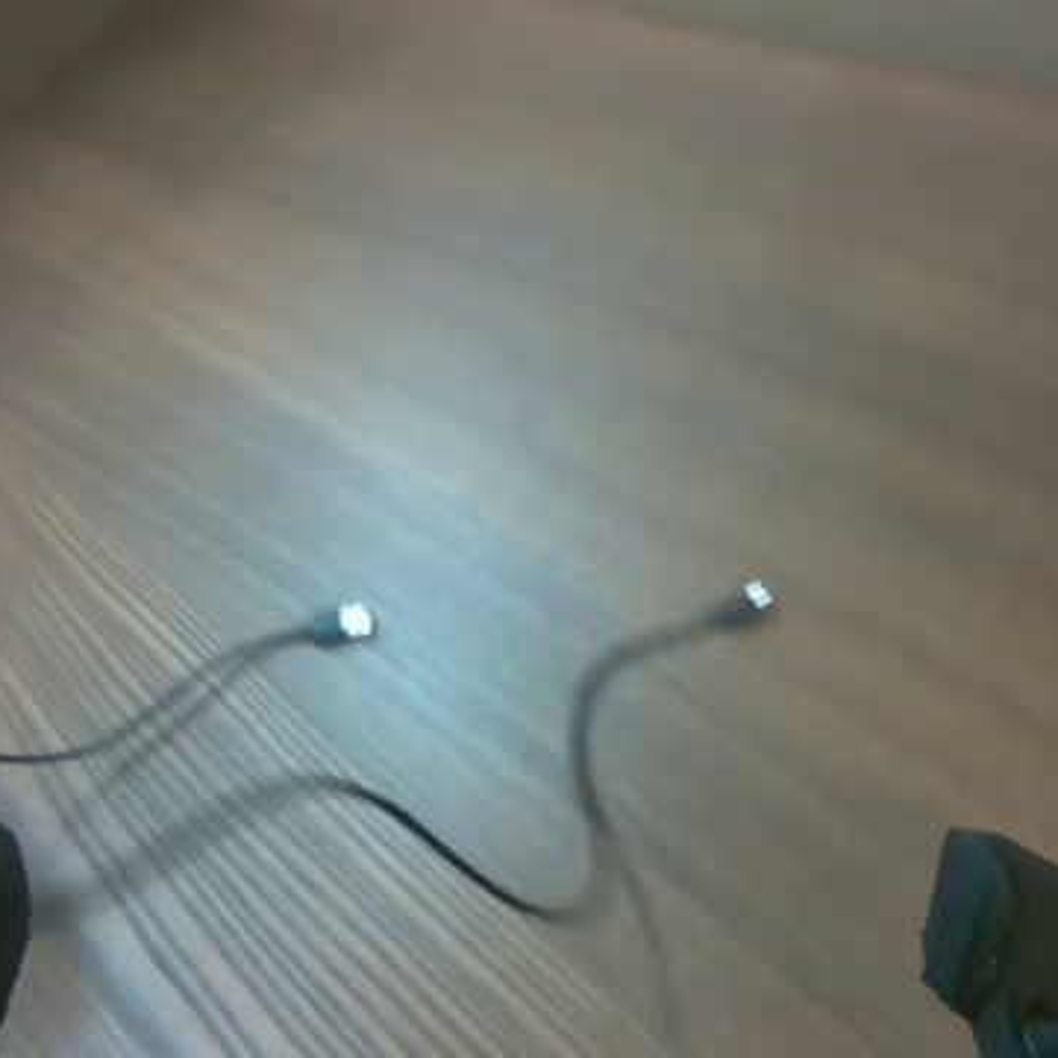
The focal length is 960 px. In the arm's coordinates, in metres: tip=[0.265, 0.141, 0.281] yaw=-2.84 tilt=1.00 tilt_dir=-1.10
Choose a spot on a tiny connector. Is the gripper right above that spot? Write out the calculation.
Tiny connector: pixel (342, 627)
Where the gripper would land: (696, 1050)
Gap right in the picture ≈ -0.155 m
Gap up in the picture ≈ 0.185 m
Picture right, in the arm's axes = (cos(yaw), sin(yaw)) = (cos(-2.84), sin(-2.84)) = (-0.955, -0.297)
Picture up, in the arm's axes = (-sin(yaw), cos(yaw)) = (0.297, -0.955)
Move = gap right · picture right + gap up · picture up = -0.155 · (-0.955, -0.297) + 0.185 · (0.297, -0.955) = (0.203, -0.131) m
Target = tip + move = (0.265, 0.141) + (0.203, -0.131) = (0.468, 0.010) m
Distance to move = √(0.203² + (-0.131)²) = 0.242 m
Lined up (within 0.02 m)? 0.242 ≥ 0.02, so no
